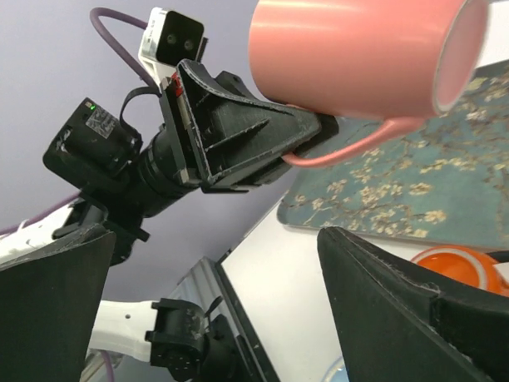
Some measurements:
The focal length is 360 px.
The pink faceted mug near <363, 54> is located 110 mm from the end effector's fingertips.
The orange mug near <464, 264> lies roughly 270 mm from the fingertips.
